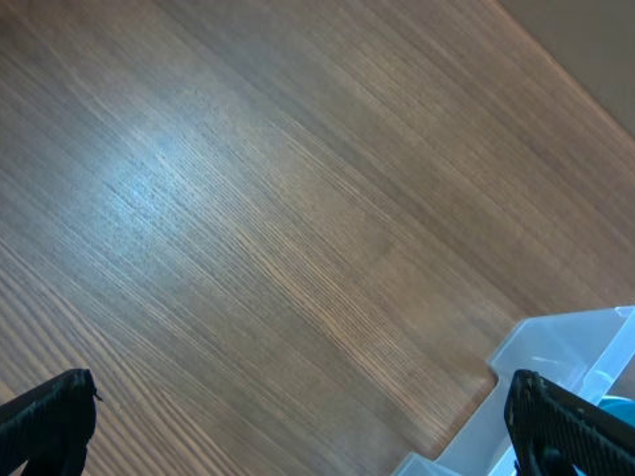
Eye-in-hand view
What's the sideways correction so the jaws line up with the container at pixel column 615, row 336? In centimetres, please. Right by 19.3 cm
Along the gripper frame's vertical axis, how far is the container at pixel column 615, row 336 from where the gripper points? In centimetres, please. Down by 9.8 cm
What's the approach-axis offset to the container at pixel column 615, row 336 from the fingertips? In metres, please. 0.140 m
